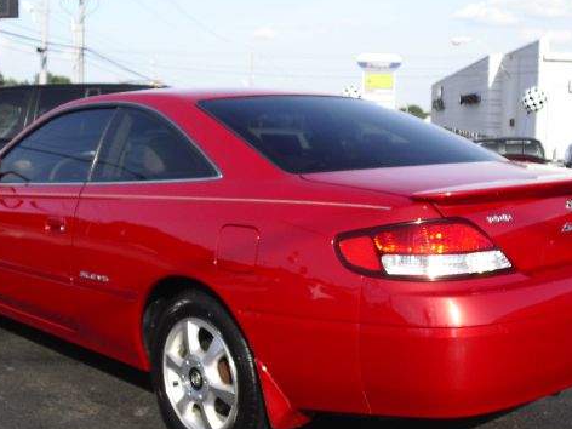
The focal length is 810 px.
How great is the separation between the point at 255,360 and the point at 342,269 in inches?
21.6

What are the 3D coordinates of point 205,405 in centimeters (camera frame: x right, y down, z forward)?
(-32, 75, 319)

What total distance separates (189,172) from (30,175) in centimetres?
146

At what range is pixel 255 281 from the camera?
2875 mm

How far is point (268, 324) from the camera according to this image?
285 cm

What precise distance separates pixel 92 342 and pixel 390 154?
1663 millimetres

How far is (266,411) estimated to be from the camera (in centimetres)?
297

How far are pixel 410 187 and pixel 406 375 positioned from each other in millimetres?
646

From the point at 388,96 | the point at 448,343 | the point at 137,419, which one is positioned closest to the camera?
the point at 448,343

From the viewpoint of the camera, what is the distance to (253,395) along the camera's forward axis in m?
2.94

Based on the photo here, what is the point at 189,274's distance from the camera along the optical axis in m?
3.12

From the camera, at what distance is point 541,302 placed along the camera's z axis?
8.74 feet

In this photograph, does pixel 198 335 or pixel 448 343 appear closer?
pixel 448 343

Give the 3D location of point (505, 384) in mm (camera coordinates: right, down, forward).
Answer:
(712, 551, 2616)

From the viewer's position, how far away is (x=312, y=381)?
9.10 feet

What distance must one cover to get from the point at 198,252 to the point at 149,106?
966 millimetres

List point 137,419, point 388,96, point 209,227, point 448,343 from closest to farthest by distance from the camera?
point 448,343, point 209,227, point 137,419, point 388,96

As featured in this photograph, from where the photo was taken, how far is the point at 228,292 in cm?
296

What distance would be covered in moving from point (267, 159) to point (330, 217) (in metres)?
0.52

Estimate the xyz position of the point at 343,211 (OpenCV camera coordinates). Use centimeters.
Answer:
(20, -1, 274)

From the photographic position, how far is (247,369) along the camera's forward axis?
2953 millimetres

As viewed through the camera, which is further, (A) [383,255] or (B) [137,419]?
(B) [137,419]

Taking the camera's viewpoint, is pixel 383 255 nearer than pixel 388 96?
Yes
